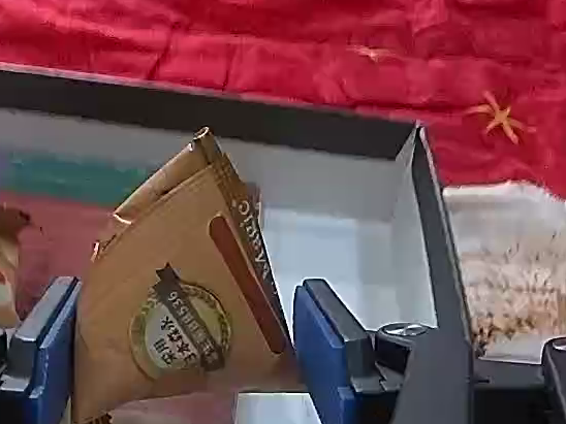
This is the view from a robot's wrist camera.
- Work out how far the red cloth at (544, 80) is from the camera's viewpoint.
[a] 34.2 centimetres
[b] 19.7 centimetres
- [a]
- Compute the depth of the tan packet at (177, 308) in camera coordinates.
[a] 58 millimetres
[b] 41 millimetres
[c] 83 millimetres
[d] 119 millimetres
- [d]
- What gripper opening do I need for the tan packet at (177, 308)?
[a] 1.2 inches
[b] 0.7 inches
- [a]
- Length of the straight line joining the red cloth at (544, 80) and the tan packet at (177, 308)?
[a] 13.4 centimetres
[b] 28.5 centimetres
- [b]
